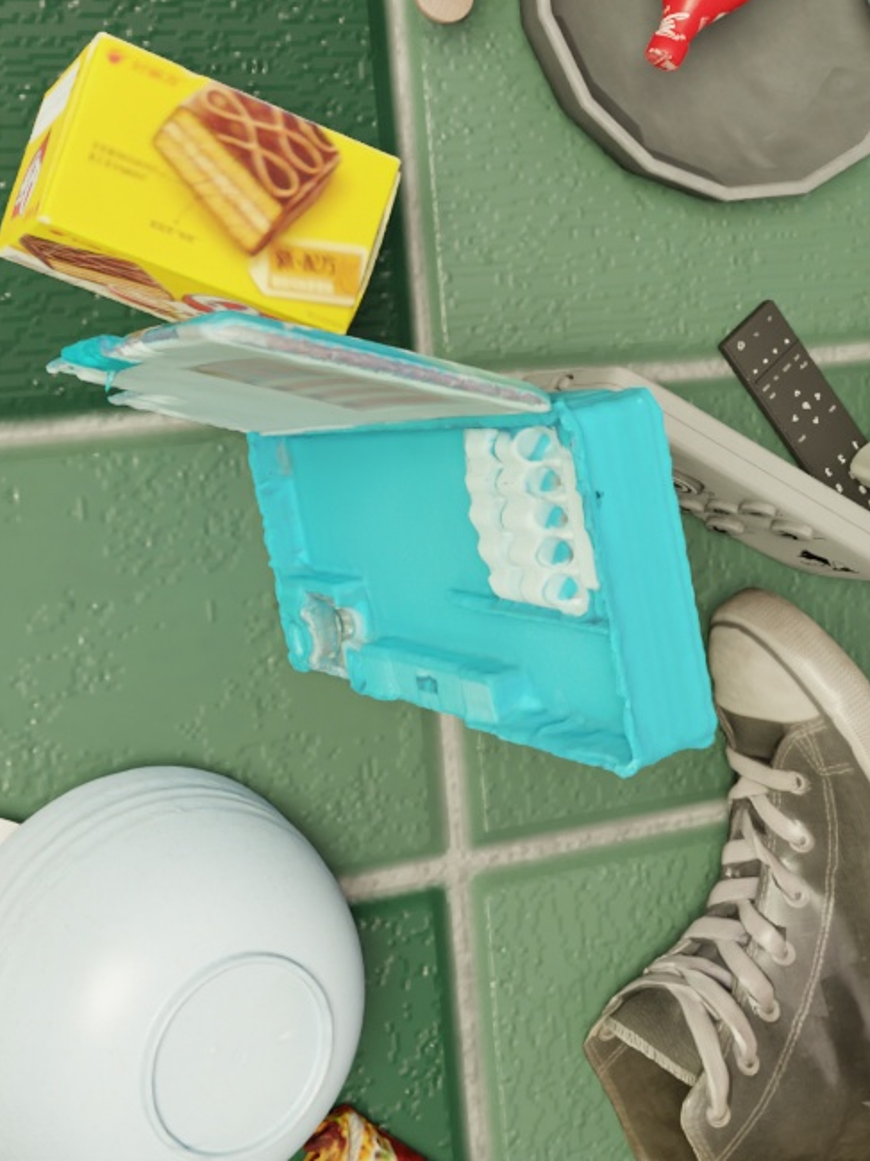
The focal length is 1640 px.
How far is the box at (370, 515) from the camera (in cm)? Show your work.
Edges: (49, 368), (673, 486)
Physical span: about 18.6 cm
Span in the image = sqrt((673 - 49)^2 + (486 - 368)^2) = 635 px
Depth = focal length * physical span / span in the image = 1640 * 18.6 / 635 = 48.0 cm
